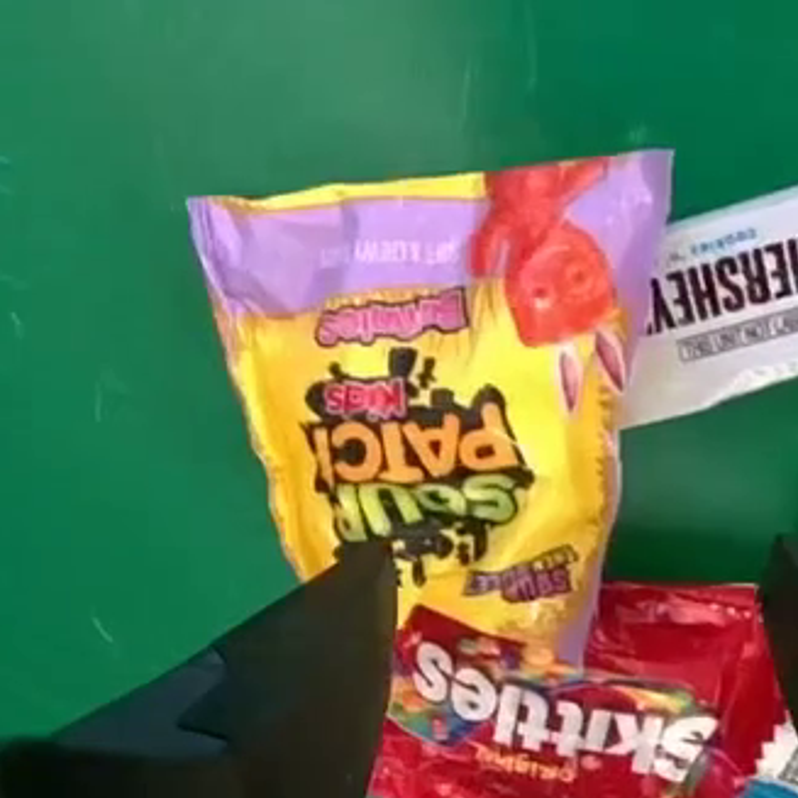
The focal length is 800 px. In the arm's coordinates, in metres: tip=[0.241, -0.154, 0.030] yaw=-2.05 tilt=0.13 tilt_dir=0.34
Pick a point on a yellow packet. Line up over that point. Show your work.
Yellow packet: at (438, 442)
Where the gripper would land: (592, 531)
Error right in the picture ≈ -0.024 m
Error up in the picture ≈ 0.014 m
Picture right, in the arm's axes = (cos(yaw), sin(yaw)) = (cos(-2.05), sin(-2.05)) = (-0.461, -0.887)
Picture up, in the arm's axes = (-sin(yaw), cos(yaw)) = (0.887, -0.461)
Move = error right × picture right + error up × picture up = -0.024 × (-0.461, -0.887) + 0.014 × (0.887, -0.461) = (0.023, 0.015) m
New position = tip + move = (0.241, -0.154) + (0.023, 0.015) = (0.264, -0.139) m
Length of the move = √(0.023² + 0.015²) = 0.027 m
Lined up to begin with (within 0.02 m)? 0.027 ≥ 0.02, so no
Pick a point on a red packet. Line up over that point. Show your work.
Red packet: at (577, 721)
Where the gripper would land: (592, 531)
Error right in the picture ≈ -0.002 m
Error up in the picture ≈ -0.040 m
Picture right, in the arm's axes = (cos(yaw), sin(yaw)) = (cos(-2.05), sin(-2.05)) = (-0.461, -0.887)
Picture up, in the arm's axes = (-sin(yaw), cos(yaw)) = (0.887, -0.461)
Move = error right × picture right + error up × picture up = -0.002 × (-0.461, -0.887) + (-0.040) × (0.887, -0.461) = (-0.035, 0.020) m
New position = tip + move = (0.241, -0.154) + (-0.035, 0.020) = (0.206, -0.134) m
Length of the move = √((-0.035)² + 0.020²) = 0.040 m
Lined up to begin with (within 0.02 m)? 0.040 ≥ 0.02, so no
